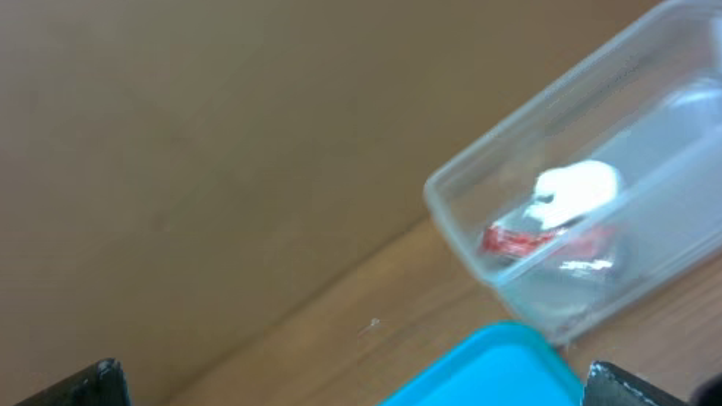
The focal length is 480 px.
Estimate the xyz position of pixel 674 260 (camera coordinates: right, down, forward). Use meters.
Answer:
(0.258, 0.047, 0.392)

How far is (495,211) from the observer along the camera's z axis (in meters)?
0.55

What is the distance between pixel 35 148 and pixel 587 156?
2.008ft

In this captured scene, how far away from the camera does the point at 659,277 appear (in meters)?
0.39

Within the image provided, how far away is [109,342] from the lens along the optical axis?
0.68m

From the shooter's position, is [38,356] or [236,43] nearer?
[236,43]

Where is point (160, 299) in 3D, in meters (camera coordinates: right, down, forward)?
(-0.283, 0.136, 0.661)

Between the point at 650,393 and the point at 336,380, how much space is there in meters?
0.52

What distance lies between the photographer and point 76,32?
1.546 ft

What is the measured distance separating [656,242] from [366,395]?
12.54 inches

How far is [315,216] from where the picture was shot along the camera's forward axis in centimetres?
63.6

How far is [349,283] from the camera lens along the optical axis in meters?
0.67

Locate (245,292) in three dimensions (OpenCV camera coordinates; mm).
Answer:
(-167, 129, 682)

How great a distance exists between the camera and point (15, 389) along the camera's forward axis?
703 mm

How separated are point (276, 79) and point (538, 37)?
0.31m

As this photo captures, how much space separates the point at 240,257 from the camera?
2.126ft

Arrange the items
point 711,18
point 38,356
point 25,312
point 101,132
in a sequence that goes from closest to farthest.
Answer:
point 711,18 < point 101,132 < point 25,312 < point 38,356

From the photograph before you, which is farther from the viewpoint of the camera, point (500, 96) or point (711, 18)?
point (500, 96)

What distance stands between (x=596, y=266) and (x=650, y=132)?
183 millimetres

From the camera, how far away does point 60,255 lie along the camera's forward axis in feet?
1.96

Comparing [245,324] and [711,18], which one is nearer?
[711,18]

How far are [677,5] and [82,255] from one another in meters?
0.72

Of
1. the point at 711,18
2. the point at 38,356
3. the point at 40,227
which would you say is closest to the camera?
the point at 711,18
